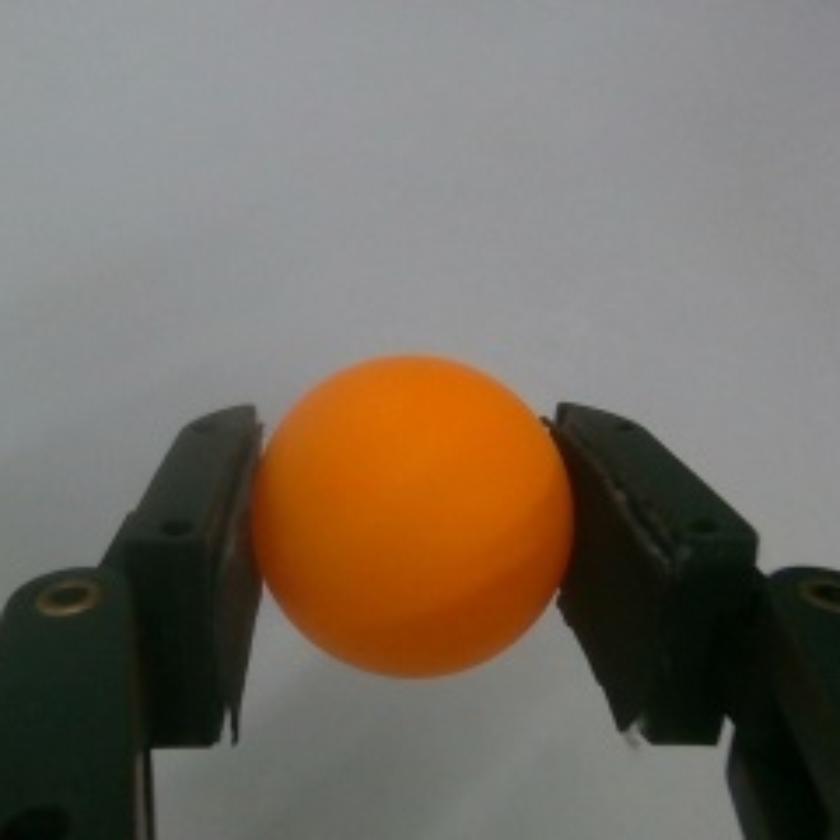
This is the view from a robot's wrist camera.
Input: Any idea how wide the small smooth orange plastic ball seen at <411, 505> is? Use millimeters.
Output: 36 millimeters wide.
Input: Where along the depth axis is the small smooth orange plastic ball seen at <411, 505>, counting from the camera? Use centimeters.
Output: The small smooth orange plastic ball seen at <411, 505> sits about 7.9 centimeters away.
